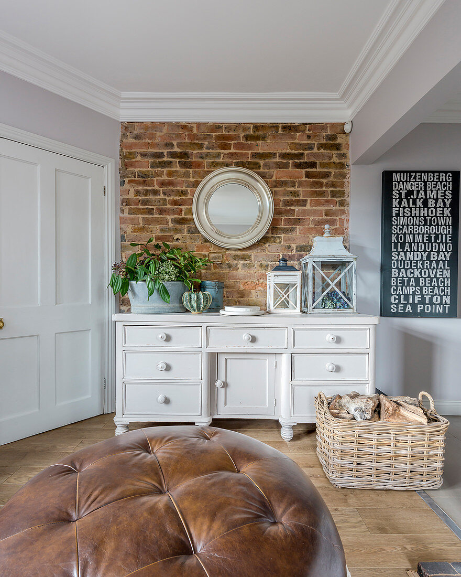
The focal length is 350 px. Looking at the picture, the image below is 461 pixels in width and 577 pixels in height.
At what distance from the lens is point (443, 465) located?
1964 mm

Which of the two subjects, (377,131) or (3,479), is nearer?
(3,479)

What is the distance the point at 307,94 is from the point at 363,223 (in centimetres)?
107

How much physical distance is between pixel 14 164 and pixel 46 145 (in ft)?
0.85

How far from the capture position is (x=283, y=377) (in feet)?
7.42

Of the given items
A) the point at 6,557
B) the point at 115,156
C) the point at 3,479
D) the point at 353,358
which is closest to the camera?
the point at 6,557

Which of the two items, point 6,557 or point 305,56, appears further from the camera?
point 305,56

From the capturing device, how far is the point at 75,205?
2.55 m

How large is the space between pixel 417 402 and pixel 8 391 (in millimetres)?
2484

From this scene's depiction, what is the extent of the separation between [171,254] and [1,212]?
109 cm

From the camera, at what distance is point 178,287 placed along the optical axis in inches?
96.9

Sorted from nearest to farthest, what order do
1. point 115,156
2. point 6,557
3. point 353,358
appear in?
1. point 6,557
2. point 353,358
3. point 115,156

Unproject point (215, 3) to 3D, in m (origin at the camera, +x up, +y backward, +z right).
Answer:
(1.46, -1.79, -0.08)

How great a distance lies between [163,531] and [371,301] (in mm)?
2364

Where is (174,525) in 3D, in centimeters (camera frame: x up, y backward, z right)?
(-54, -80, -13)

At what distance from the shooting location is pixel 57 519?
2.69 ft

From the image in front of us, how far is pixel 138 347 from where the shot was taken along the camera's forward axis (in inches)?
89.1

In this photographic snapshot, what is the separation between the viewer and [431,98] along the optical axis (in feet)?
5.75

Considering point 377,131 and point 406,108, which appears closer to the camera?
point 406,108

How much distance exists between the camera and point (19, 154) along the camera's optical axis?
2.26m

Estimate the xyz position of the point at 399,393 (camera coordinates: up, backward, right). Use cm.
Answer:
(-81, -271, 131)

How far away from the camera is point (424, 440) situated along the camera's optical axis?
1723 mm

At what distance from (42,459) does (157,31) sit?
8.35 ft
